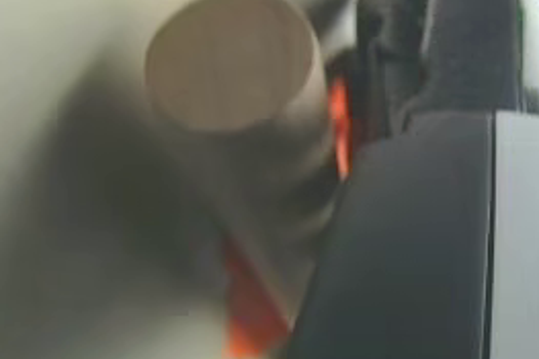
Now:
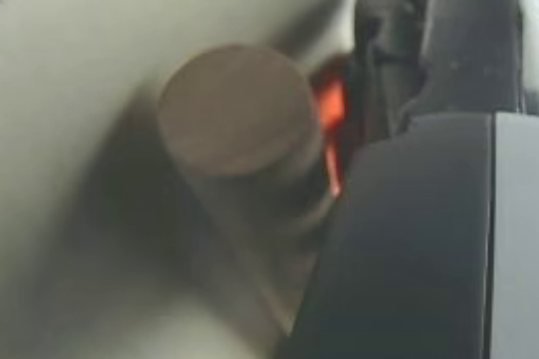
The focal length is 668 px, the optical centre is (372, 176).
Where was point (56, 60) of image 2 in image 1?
out of view
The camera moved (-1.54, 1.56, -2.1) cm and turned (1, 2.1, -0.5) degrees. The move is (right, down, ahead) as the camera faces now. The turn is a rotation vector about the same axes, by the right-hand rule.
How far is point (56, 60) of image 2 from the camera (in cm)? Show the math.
Match in image 1: out of view, so can't triangulate
Estimated depth ~ 9.2 cm
